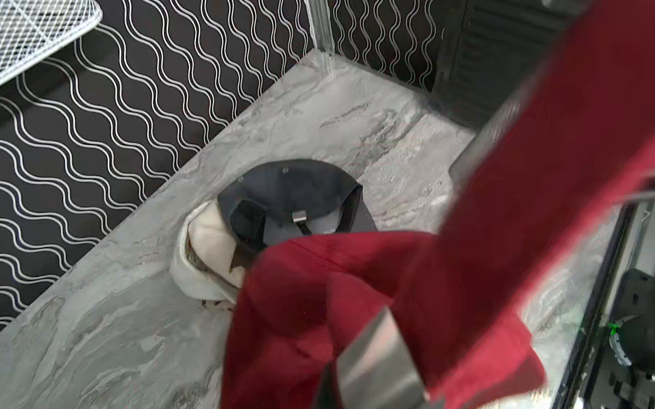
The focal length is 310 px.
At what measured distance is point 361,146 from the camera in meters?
0.608

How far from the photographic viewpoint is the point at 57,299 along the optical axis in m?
0.544

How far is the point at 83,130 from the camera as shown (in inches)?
20.14

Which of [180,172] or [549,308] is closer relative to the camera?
[549,308]

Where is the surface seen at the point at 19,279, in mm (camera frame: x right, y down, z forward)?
(-493, 114, 541)

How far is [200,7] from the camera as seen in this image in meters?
0.571

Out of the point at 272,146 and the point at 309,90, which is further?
the point at 309,90

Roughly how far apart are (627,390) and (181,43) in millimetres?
801

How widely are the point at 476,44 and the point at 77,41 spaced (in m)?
0.575

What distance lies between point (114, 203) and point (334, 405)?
649mm

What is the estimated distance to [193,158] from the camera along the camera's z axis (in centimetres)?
65.4

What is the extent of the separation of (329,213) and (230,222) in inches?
5.82

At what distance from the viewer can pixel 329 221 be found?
0.483 m

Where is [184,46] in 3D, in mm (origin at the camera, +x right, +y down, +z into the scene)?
(-252, -264, 578)

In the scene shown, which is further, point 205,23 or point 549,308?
point 205,23

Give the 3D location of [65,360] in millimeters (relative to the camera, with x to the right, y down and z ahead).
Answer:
(-381, 216, 489)

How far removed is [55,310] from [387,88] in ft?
2.317

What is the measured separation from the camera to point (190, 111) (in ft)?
2.087

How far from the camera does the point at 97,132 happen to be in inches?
20.74

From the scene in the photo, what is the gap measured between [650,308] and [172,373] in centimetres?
58.4

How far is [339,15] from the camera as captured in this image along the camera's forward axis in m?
0.749

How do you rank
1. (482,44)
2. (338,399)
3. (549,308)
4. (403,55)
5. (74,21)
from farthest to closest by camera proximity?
(403,55)
(482,44)
(549,308)
(74,21)
(338,399)

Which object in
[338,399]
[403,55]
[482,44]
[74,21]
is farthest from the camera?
[403,55]
